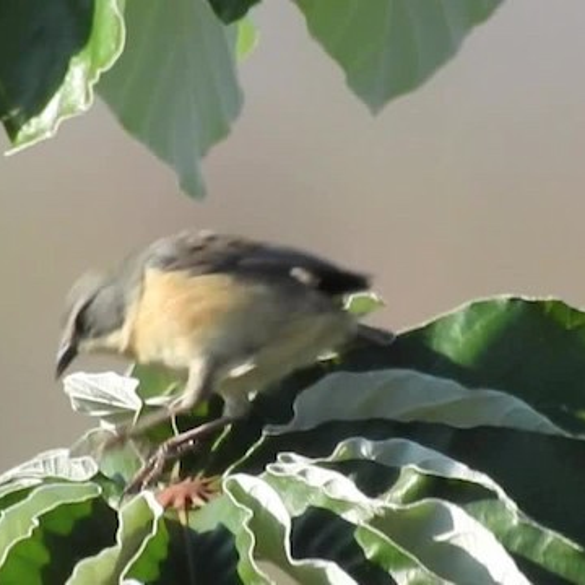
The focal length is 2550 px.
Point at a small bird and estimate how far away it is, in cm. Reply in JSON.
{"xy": [215, 322], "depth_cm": 84.3}
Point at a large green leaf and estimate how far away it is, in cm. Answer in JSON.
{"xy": [553, 366], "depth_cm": 72.1}
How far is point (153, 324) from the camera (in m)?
0.868
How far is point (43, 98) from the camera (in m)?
0.623
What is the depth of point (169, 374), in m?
0.866
